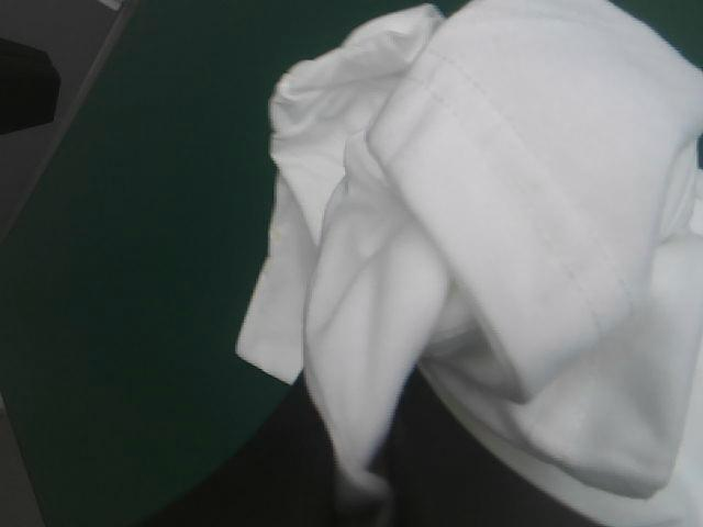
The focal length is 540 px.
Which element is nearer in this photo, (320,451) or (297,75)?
(320,451)

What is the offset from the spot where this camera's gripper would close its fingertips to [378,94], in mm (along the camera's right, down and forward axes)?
(13, -104, 151)

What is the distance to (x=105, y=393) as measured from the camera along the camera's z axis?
1.395 ft

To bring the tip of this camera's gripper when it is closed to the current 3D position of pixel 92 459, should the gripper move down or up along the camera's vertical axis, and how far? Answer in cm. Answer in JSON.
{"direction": "down", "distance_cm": 13.6}

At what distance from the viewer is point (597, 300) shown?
0.093 metres

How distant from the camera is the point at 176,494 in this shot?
35.7cm

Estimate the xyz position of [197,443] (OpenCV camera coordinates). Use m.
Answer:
(-0.100, 0.134, 0.357)

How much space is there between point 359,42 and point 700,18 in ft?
0.521

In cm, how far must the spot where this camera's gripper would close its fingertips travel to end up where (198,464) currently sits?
27.5

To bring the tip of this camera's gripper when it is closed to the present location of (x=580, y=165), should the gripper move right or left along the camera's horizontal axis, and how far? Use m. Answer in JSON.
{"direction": "right", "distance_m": 0.039}

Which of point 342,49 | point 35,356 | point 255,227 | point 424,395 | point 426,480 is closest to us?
point 426,480

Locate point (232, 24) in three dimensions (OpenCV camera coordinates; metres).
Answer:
(-0.098, -0.177, 0.454)

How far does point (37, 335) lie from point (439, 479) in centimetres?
53.2

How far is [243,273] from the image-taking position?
36.9 cm

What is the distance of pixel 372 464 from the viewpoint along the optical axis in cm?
8.7

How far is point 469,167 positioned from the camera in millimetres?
96

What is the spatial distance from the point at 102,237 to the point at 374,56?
13.04 inches

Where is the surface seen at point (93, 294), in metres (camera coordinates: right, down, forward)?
(-0.220, 0.049, 0.469)

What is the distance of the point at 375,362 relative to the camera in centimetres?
9.1

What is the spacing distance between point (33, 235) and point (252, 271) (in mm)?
322

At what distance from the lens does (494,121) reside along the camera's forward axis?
0.317 feet

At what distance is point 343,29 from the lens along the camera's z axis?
0.376 meters

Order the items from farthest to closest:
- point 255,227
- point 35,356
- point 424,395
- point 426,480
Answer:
point 35,356 → point 255,227 → point 424,395 → point 426,480

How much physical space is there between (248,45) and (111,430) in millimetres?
314

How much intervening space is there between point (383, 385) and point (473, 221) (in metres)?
0.032

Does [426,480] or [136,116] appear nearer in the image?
[426,480]

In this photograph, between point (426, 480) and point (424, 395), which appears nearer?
point (426, 480)
